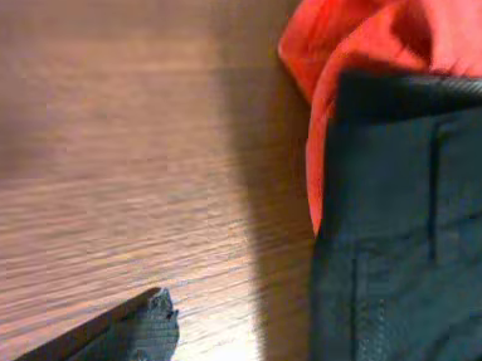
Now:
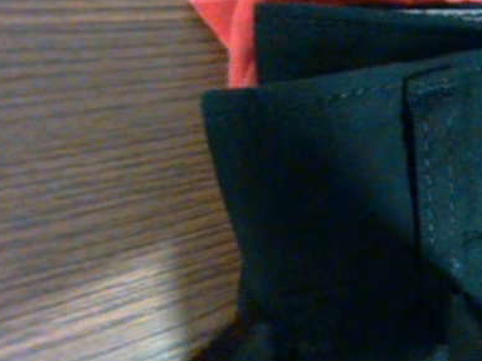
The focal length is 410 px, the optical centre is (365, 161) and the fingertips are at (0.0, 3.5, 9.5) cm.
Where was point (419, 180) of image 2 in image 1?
[434, 179]
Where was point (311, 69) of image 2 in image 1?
[377, 114]
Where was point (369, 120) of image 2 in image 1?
[411, 143]
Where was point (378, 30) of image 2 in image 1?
[416, 93]
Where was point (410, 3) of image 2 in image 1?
[433, 76]
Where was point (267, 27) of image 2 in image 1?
[349, 84]
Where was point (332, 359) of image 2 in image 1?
[382, 276]
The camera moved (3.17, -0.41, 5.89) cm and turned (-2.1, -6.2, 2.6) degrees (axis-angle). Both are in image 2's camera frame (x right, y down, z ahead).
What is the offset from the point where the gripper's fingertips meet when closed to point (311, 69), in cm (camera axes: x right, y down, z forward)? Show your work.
Match in image 1: (377, 114)
Lens distortion: small
Without the rotation = (377, 114) rotated by (2.1, 6.2, -2.6) degrees = (419, 97)
Disparity in x = 419 − 311 = 108 px
Pixels from centre = 419 − 365 = 54 px
Depth = (focal length × move right − pixels from centre × move ahead) / disparity = (410 × 3.17 − 54 × 5.89) / 108 = (1299.7 − 318.06) / 108 = 981.64 / 108 = 9.1 cm
Right of the camera = (x − centre x) × depth / focal length = (311 − 365) × 9.1 / 410 = -1.2 cm
Down from the camera = (y − centre y) × depth / focal length = (69 − 161) × 9.1 / 410 = -2.0 cm
From the fingertips = (right, down, depth) − fingertips = (-1.2, -2.0, 9.1) − (0.0, 3.5, 9.5) = (-1.2, -5.5, -0.4) cm
Would closing now pinch that exact spot? no
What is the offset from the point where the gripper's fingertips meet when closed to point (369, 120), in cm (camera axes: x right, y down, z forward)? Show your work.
Match in image 1: (411, 143)
Lens distortion: small
Without the rotation = (411, 143) rotated by (2.1, 6.2, -2.6) degrees = (456, 124)
Disparity in x = 456 − 369 = 87 px
Pixels from centre = 456 − 365 = 91 px
Depth = (focal length × move right − pixels from centre × move ahead) / disparity = (410 × 3.17 − 91 × 5.89) / 87 = (1299.7 − 535.99) / 87 = 763.71 / 87 = 8.8 cm
Right of the camera = (x − centre x) × depth / focal length = (369 − 365) × 8.8 / 410 = 0.1 cm
Down from the camera = (y − centre y) × depth / focal length = (120 − 161) × 8.8 / 410 = -0.9 cm
From the fingertips = (right, down, depth) − fingertips = (0.1, -0.9, 8.8) − (0.0, 3.5, 9.5) = (0.1, -4.4, -0.7) cm
Would closing now pinch that exact spot? no
